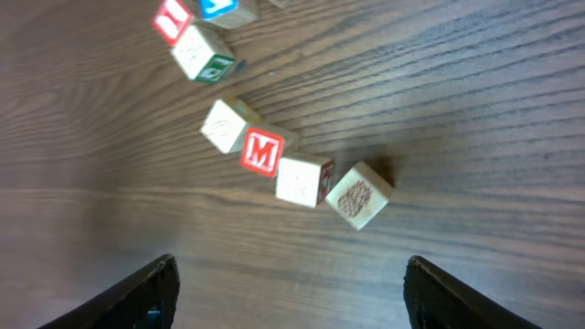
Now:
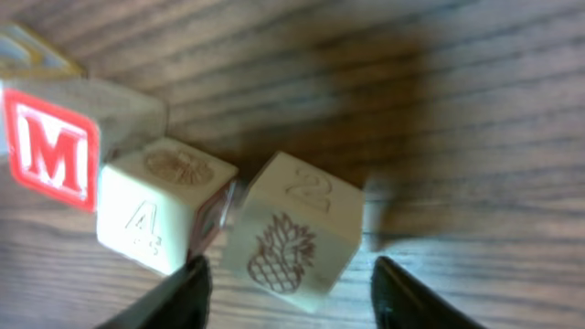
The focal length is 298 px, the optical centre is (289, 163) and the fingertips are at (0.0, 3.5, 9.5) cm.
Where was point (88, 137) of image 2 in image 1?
[278, 144]
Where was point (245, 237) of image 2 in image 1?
[343, 187]
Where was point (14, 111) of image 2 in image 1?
[249, 135]
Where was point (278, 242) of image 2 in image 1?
[355, 192]
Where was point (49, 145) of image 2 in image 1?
[260, 148]
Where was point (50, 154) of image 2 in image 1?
[260, 152]
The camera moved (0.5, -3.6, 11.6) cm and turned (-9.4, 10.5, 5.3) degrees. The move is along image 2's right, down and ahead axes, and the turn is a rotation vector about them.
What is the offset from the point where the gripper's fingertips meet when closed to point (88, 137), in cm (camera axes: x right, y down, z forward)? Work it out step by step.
Same point in image 1: (278, 144)
Lens distortion: small
With the camera's turn undone = (278, 144) rotated by (9.4, -10.5, -5.3) degrees = (217, 97)
Parallax in x = 217 − 88 = 129 px
Pixels from centre = 217 − 289 = -72 px
Depth = (focal length × move right − pixels from centre × move ahead) ÷ parallax = (298 × 0.5 − (-72) × 11.6) ÷ 129 = (149 − (-835.2)) ÷ 129 = 984.2 ÷ 129 = 7.6 cm
Right of the camera = (x − centre x) × depth ÷ focal length = (88 − 289) × 7.6 ÷ 298 = -5.1 cm
Down from the camera = (y − centre y) × depth ÷ focal length = (137 − 163) × 7.6 ÷ 298 = -0.7 cm
Offset = (right, down, depth) − fingertips = (-5.1, -0.7, 7.6) − (0.0, 3.5, 9.5) = (-5.1, -4.2, -1.9) cm
Would the fingertips close on that exact spot? no
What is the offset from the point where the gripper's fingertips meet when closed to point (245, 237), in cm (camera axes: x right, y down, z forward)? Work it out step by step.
Same point in image 1: (343, 187)
Lens distortion: small
With the camera's turn undone = (343, 187) rotated by (9.4, -10.5, -5.3) degrees = (287, 135)
Parallax in y = 135 − 237 = -102 px
Pixels from centre = 135 − 163 = -28 px
Depth = (focal length × move down − pixels from centre × move ahead) ÷ parallax = (298 × (-3.6) − (-28) × 11.6) ÷ (-102) = (-1072.8 − (-324.8)) ÷ (-102) = -748 ÷ (-102) = 7.3 cm
Right of the camera = (x − centre x) × depth ÷ focal length = (245 − 289) × 7.3 ÷ 298 = -1.1 cm
Down from the camera = (y − centre y) × depth ÷ focal length = (237 − 163) × 7.3 ÷ 298 = 1.8 cm
Offset = (right, down, depth) − fingertips = (-1.1, 1.8, 7.3) − (0.0, 3.5, 9.5) = (-1.1, -1.7, -2.2) cm
Would the fingertips close on that exact spot? no
